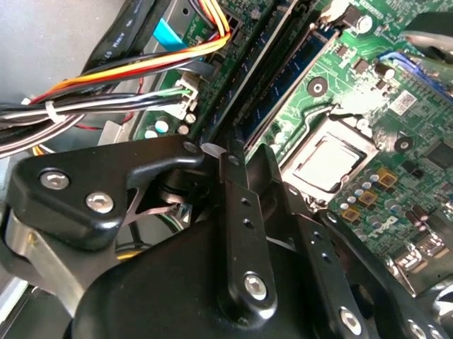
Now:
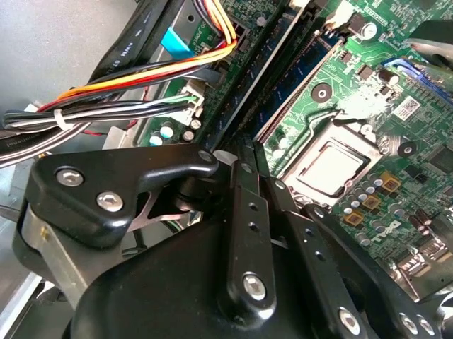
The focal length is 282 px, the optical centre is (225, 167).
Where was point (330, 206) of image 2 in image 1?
[326, 202]
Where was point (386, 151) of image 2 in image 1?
[382, 146]
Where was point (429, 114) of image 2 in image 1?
[425, 108]
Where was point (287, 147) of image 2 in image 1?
[283, 142]
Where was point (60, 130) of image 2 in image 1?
[52, 123]
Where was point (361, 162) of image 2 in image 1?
[357, 157]
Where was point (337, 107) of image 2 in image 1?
[332, 102]
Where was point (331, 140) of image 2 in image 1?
[327, 135]
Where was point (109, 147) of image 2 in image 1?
[104, 142]
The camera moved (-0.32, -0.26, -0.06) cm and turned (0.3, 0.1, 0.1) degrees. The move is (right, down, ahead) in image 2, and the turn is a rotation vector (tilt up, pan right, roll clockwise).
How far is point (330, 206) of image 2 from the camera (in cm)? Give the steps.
Same point in image 1: (326, 202)
Lens distortion: small
With the camera's turn undone = (326, 202) rotated by (-0.3, -0.1, -0.1) degrees = (326, 203)
Disparity in x = 326 - 330 = -4 px, too small to triangulate
Depth by eye ≈ 20.5 cm
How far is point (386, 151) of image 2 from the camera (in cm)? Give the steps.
Same point in image 1: (382, 146)
Lens distortion: small
With the camera's turn undone = (382, 146) rotated by (-0.3, -0.1, -0.1) degrees = (381, 147)
Disparity in x = 381 - 386 = -5 px, too small to triangulate
Depth by eye ≈ 18.4 cm
